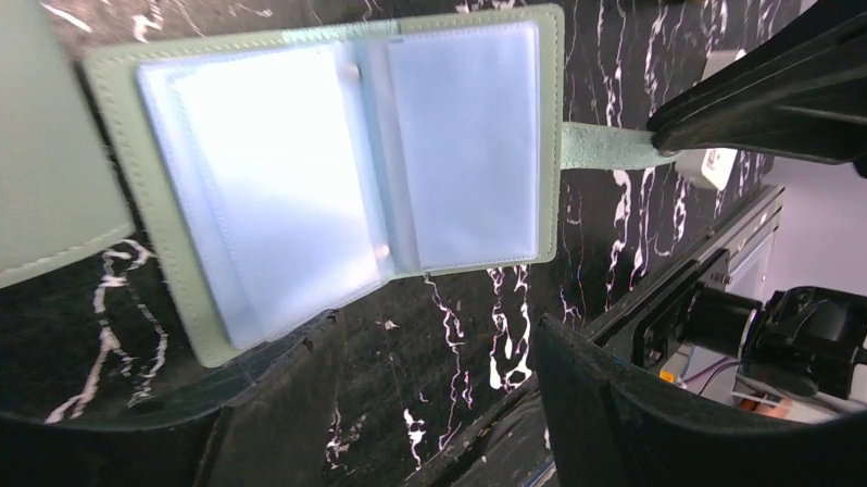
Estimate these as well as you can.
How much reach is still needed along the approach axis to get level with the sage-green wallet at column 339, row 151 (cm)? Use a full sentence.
The gripper's remaining advance to be level with the sage-green wallet at column 339, row 151 is 6.1 centimeters.

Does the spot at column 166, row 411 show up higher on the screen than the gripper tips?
No.

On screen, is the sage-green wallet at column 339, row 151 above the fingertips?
Yes.

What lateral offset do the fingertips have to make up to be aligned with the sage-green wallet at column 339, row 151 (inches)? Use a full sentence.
Relative to the jaws, the side-to-side position of the sage-green wallet at column 339, row 151 is 1.4 inches to the left.

